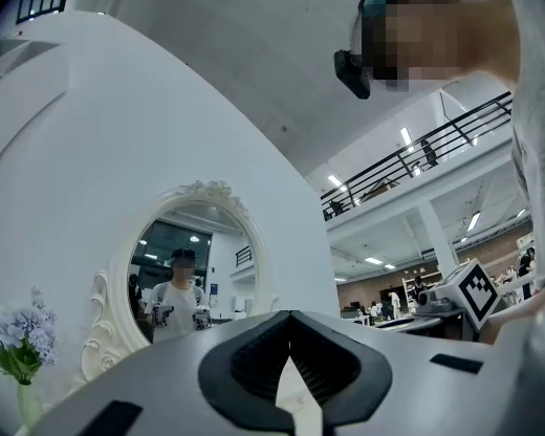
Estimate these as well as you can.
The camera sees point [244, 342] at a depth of 62mm.
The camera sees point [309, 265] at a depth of 866mm.
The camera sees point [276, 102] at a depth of 3430mm.
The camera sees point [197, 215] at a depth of 589mm.
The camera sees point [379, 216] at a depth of 2652mm.
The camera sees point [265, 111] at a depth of 3627mm.
